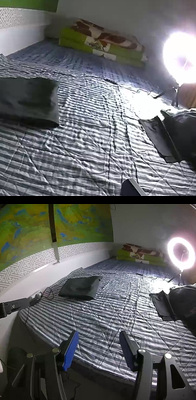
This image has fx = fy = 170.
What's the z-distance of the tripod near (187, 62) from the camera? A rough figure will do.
Around 91 centimeters.
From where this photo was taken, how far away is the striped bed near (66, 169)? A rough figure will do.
Looks like 42 centimeters.
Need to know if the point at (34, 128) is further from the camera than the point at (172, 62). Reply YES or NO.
NO.
